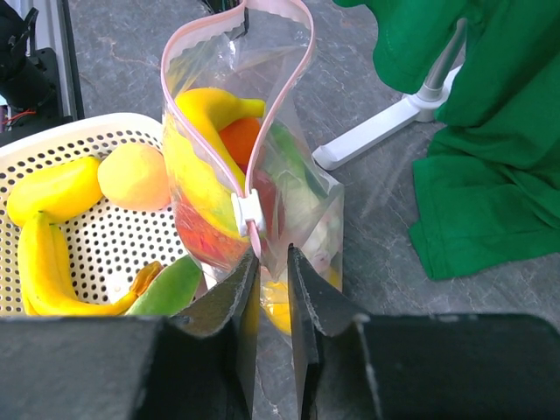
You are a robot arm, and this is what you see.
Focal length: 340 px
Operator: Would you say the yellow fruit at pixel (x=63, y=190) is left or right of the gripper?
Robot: Left
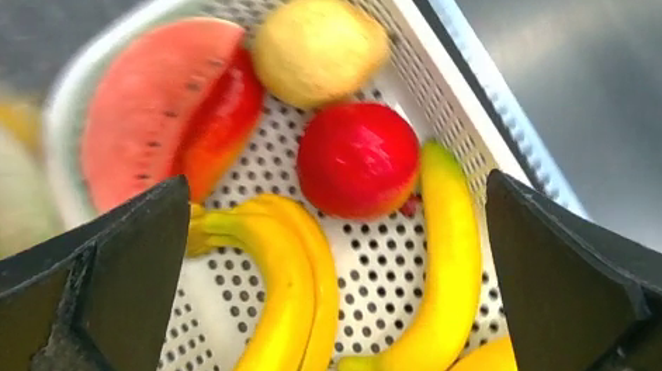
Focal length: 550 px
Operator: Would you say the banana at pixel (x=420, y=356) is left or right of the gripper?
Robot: Right
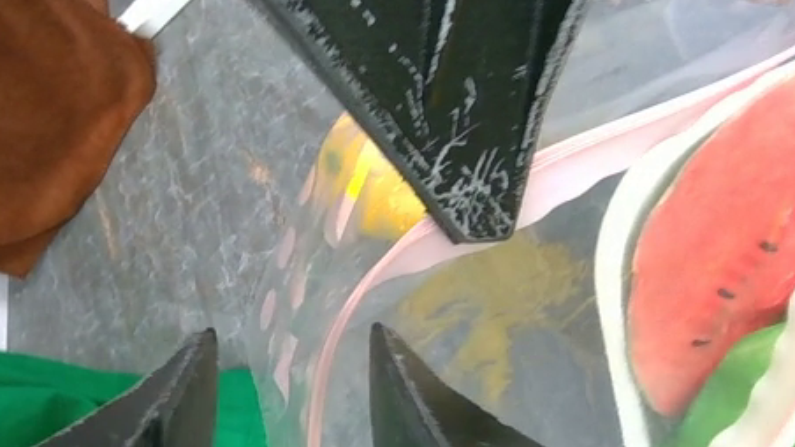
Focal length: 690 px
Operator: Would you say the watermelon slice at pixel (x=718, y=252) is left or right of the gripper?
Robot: Right
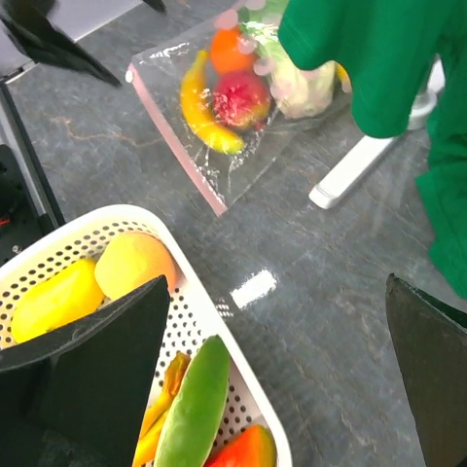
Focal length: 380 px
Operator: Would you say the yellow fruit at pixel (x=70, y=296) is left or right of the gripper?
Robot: Left
